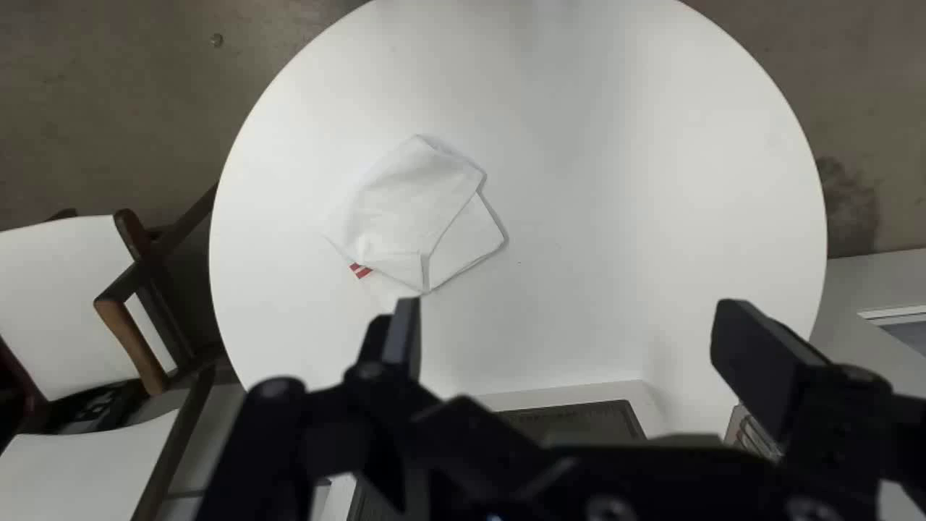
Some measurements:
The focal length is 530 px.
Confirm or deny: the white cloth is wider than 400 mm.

nope

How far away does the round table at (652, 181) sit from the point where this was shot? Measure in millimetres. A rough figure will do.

678

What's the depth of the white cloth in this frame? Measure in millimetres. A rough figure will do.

687

